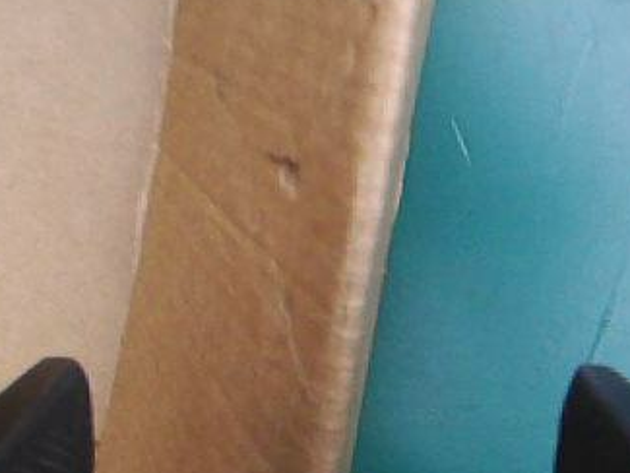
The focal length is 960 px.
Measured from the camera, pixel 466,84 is 22 cm away.
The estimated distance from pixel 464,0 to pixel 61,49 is 10 cm.
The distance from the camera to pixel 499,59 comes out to 21 cm.
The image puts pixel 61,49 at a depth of 23 cm.
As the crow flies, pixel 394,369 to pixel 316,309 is 11 cm.
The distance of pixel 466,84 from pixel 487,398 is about 7 cm.
